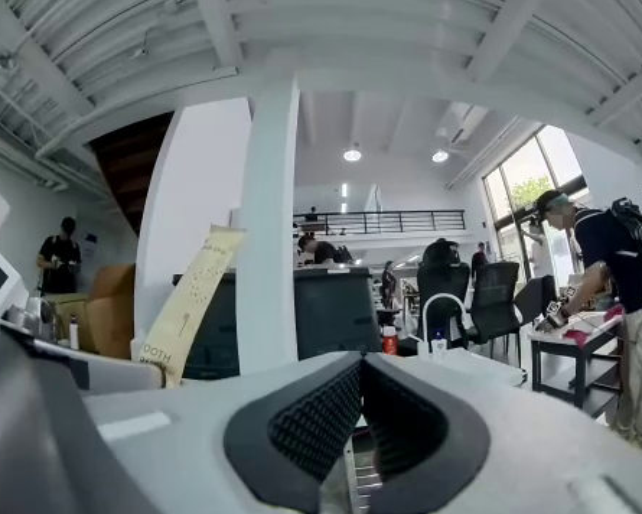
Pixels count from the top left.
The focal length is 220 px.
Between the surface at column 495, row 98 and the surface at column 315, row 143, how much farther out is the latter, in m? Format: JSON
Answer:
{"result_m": 5.00}
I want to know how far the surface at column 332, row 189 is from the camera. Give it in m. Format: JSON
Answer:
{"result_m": 6.70}
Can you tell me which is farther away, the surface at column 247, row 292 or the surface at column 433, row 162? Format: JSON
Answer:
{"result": "surface at column 433, row 162"}
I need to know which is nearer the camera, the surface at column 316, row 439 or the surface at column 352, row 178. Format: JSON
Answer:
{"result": "surface at column 316, row 439"}
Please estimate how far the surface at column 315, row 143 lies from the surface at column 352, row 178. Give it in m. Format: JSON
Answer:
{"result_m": 1.56}
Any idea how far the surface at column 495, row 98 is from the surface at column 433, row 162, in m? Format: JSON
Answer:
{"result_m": 5.68}
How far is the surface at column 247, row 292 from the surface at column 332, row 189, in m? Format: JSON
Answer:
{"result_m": 6.22}
